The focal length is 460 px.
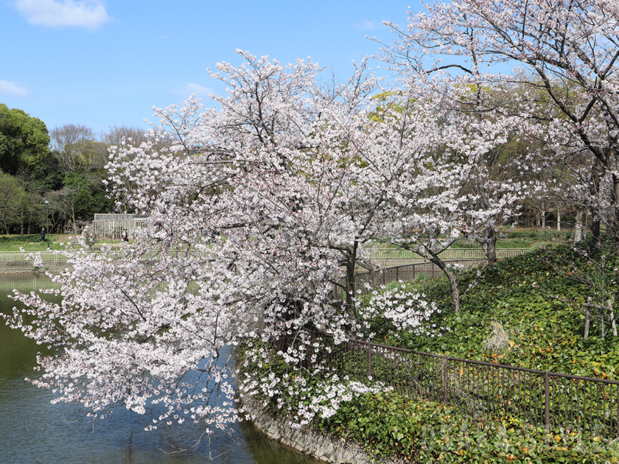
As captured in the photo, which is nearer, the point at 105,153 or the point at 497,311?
the point at 497,311

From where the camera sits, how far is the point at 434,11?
12047mm

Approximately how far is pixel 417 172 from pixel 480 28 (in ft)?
19.3

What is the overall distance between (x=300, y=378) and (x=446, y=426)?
2.84 m

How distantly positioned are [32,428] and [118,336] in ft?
18.3

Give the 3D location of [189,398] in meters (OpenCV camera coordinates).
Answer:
(-2.33, 3.25, 9.04)

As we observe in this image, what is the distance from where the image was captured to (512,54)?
34.8 feet

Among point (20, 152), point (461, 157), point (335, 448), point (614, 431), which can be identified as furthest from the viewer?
point (20, 152)

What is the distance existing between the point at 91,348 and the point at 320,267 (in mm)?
4545

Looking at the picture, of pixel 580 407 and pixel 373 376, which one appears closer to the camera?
pixel 580 407

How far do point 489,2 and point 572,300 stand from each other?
23.0ft

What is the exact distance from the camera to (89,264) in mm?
9398

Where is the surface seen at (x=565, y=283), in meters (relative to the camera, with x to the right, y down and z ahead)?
(6.69, 1.34, 12.14)

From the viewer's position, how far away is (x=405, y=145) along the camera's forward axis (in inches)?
420

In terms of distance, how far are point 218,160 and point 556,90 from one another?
10327 millimetres

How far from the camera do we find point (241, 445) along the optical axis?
9.86m

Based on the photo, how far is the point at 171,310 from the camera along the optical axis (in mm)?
8820

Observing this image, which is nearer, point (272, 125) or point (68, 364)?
point (68, 364)

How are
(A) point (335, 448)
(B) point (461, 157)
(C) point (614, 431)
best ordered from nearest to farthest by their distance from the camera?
(C) point (614, 431) < (A) point (335, 448) < (B) point (461, 157)

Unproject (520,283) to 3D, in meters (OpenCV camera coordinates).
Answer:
(5.93, 1.46, 13.05)

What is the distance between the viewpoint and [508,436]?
7.14m

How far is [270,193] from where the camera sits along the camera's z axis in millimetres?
9234

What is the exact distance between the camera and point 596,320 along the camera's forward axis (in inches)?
378
